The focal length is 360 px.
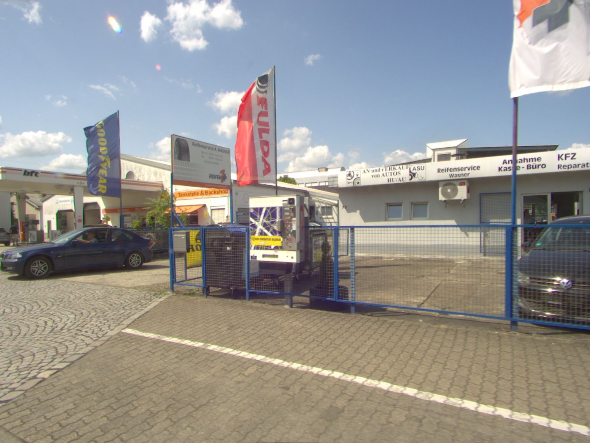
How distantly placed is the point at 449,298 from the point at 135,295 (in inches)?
242

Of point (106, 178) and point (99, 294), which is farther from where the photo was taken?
point (106, 178)

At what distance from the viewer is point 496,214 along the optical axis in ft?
42.0

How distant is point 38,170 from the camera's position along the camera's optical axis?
23.2m

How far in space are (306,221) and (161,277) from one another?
575 cm

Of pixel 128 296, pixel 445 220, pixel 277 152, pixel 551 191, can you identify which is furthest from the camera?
pixel 445 220

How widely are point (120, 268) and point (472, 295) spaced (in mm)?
10594

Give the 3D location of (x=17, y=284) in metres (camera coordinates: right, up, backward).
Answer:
(-6.90, -1.50, -8.74)

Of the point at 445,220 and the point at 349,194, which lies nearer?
the point at 445,220

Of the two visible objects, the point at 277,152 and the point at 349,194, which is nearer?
the point at 277,152

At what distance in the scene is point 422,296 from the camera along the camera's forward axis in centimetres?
699

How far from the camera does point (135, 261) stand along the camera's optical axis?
11893 millimetres

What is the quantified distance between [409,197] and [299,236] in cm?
968

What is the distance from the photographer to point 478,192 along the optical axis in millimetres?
13101

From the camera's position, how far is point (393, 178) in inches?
546

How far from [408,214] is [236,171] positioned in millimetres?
7196

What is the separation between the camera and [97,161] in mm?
14947

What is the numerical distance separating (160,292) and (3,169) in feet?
69.6

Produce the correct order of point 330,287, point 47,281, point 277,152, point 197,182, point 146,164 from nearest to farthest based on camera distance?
point 330,287 < point 197,182 < point 47,281 < point 277,152 < point 146,164

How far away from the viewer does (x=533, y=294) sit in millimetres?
4436

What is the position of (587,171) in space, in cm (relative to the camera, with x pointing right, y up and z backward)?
(878, 145, -1122)

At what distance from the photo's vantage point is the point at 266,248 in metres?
5.91

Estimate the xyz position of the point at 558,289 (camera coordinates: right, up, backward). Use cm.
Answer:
(310, -77, -437)
